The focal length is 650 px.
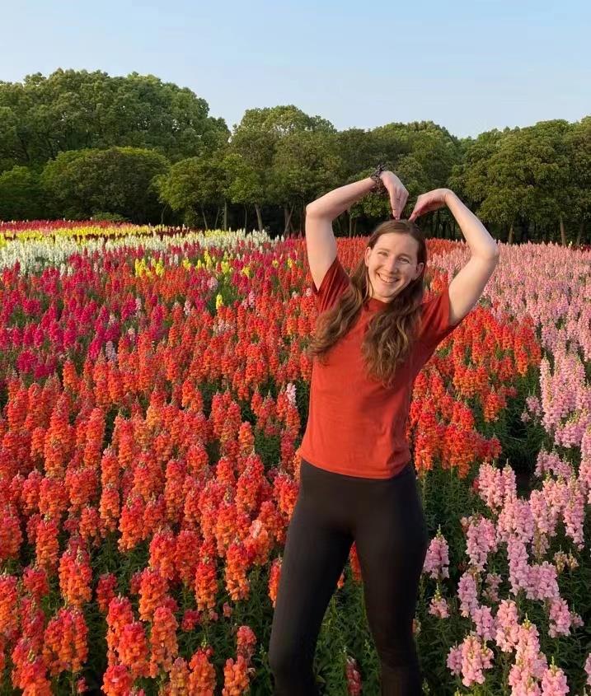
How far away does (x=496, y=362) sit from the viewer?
7.28 metres

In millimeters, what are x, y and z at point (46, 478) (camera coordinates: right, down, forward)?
(-1647, 867, 4293)

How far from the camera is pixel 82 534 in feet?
13.7

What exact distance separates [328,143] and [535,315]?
35879 mm

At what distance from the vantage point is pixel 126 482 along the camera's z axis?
4598 millimetres

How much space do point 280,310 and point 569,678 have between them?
7.06m

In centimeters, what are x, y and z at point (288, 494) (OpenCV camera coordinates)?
(-4, 90, 398)

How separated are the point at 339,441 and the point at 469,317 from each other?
660 cm

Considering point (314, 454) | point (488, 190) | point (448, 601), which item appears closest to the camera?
point (314, 454)

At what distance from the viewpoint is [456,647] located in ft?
10.5

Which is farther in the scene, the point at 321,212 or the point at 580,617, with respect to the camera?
the point at 580,617

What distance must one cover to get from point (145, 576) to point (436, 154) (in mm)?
48582

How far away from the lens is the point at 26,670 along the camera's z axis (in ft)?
9.12

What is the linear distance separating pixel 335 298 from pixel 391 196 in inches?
20.6

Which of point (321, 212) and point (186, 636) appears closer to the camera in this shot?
point (321, 212)

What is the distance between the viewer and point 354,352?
2.73 meters

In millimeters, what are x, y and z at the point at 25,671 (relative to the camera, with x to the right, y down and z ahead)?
(-1155, 1388, 2781)

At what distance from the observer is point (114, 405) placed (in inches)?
267

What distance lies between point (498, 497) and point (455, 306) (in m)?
1.91

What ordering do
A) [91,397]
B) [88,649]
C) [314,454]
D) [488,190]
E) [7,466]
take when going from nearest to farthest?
[314,454]
[88,649]
[7,466]
[91,397]
[488,190]

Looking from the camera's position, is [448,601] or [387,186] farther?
[448,601]

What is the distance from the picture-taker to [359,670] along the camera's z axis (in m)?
3.43

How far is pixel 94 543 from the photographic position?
13.2 feet
